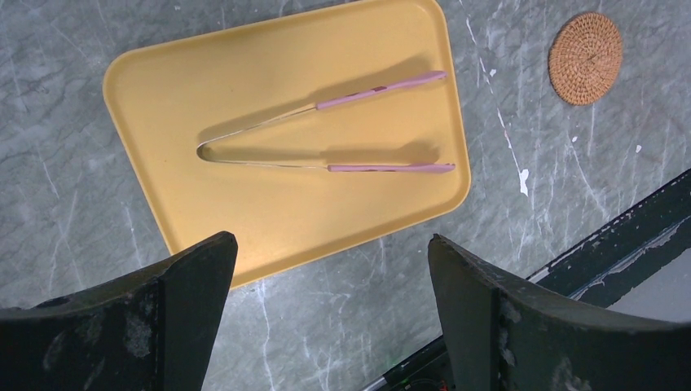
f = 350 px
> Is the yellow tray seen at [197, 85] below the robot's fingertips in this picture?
No.
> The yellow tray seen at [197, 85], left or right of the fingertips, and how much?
Left 12.3 cm.
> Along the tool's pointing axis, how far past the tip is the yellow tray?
18.4 cm.
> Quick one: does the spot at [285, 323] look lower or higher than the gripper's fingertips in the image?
Lower.
